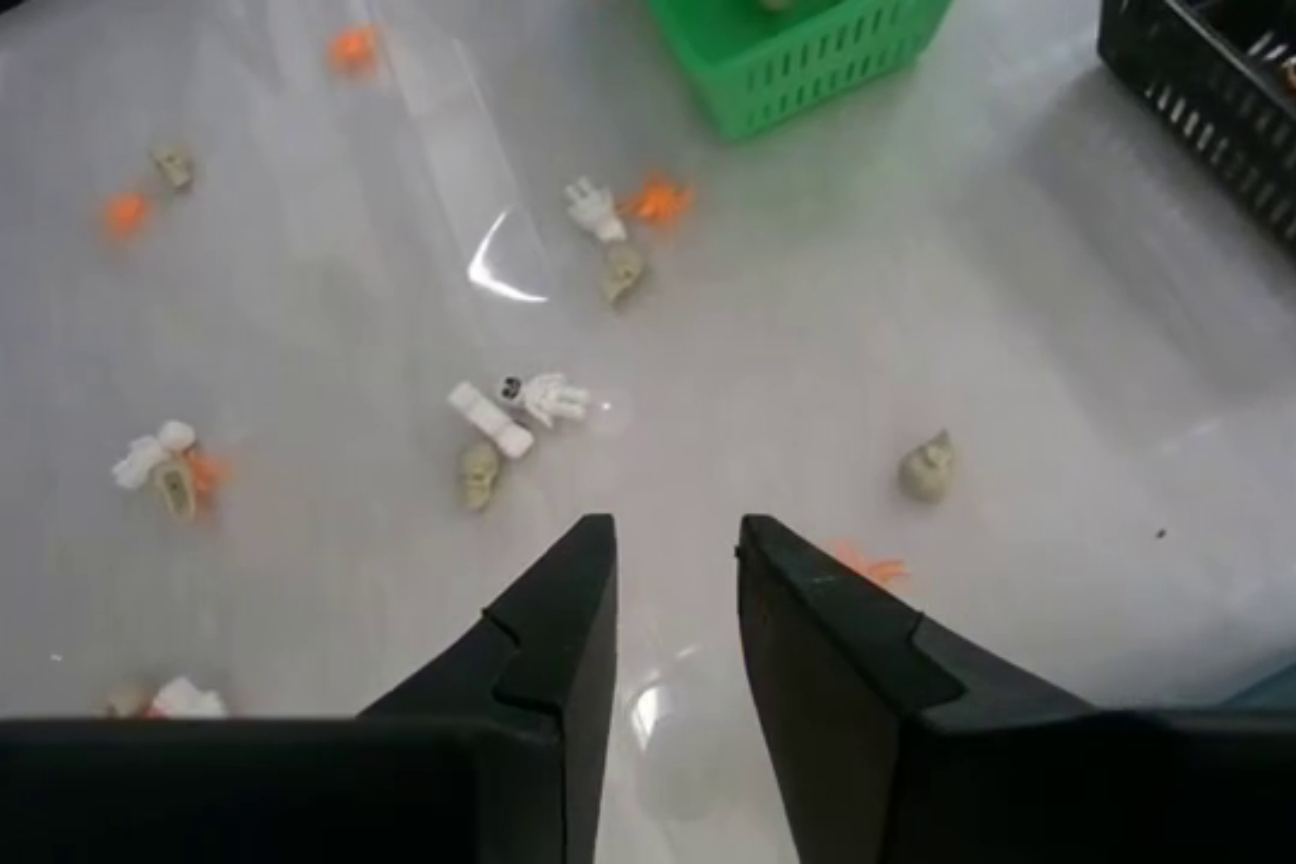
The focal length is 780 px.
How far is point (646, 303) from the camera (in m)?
0.303
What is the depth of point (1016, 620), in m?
0.239
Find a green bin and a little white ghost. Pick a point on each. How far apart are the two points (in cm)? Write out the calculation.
Green bin: at (771, 61), depth ≈ 27.3 cm
Little white ghost: at (553, 399), depth ≈ 28.8 cm
Offset across the image ≈ 14.2 cm
Depth offset = 28.8 − 27.3 = 1.5 cm
Distance = √(offset across the image² + depth offset²) = √(14.2² + 1.5²) = 14.3 cm
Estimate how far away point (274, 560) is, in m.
0.300
